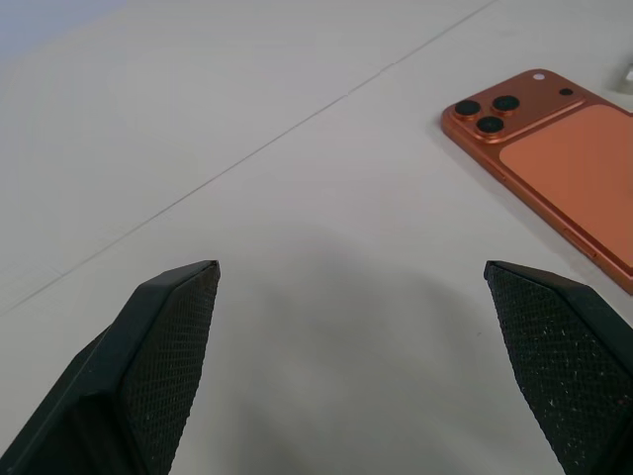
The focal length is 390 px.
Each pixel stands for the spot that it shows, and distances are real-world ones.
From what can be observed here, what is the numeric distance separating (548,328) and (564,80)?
0.650 feet

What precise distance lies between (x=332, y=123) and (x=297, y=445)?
0.189m

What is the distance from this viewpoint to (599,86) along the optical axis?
8.68 inches

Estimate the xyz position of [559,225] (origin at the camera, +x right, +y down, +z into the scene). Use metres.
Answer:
(0.105, -0.006, 0.168)

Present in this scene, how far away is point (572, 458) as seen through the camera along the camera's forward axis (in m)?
0.066

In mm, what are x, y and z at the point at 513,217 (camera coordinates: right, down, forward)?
(91, -11, 180)

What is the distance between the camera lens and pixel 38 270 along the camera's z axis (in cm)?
22.3

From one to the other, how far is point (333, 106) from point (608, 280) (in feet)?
0.592

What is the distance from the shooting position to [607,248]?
0.153 metres

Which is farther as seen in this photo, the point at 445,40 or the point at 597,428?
the point at 445,40

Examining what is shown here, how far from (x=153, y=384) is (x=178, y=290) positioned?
1.8cm

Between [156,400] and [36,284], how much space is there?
0.202m

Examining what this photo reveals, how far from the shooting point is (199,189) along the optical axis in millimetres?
234

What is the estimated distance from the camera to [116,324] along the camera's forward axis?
65mm

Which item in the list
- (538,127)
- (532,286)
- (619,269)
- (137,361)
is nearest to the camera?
(137,361)

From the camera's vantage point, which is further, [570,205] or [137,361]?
[570,205]

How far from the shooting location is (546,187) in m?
0.177

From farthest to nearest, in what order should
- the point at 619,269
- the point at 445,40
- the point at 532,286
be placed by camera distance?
1. the point at 445,40
2. the point at 619,269
3. the point at 532,286

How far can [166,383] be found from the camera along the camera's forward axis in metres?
0.068

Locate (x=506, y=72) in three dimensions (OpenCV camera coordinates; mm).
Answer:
(119, -106, 244)

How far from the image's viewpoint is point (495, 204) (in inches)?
7.38

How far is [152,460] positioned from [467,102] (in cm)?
22.1

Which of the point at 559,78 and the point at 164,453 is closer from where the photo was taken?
the point at 164,453
